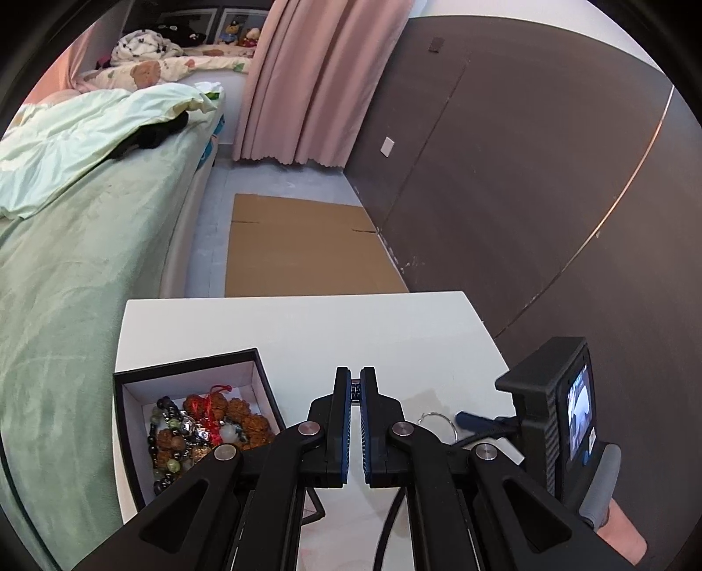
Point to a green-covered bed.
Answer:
(79, 246)

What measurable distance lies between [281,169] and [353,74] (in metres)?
0.713

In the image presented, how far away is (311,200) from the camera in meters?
1.288

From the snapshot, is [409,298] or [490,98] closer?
[409,298]

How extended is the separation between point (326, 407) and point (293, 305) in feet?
0.635

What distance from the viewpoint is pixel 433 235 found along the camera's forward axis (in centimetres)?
94.0

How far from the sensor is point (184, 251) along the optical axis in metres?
0.572

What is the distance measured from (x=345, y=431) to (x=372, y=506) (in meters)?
0.153

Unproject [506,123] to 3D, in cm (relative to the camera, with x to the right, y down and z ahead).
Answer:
(46.9, -55.7, 58.5)

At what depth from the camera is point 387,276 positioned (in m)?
1.087

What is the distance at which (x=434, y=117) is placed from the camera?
861 mm

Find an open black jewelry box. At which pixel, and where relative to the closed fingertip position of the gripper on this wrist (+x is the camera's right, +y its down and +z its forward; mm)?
(132, 387), offset (-144, 18, -4)

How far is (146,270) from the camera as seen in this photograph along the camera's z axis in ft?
0.935

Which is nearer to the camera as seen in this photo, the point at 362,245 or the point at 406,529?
the point at 406,529

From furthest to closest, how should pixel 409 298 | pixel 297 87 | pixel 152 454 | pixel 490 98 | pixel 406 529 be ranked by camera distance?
1. pixel 297 87
2. pixel 490 98
3. pixel 409 298
4. pixel 406 529
5. pixel 152 454

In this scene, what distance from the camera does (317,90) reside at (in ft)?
3.573

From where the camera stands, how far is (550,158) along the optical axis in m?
0.488

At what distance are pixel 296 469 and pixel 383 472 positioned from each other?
0.079 ft

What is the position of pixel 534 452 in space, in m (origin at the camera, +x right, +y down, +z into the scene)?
(0.097, 0.078, 0.104)
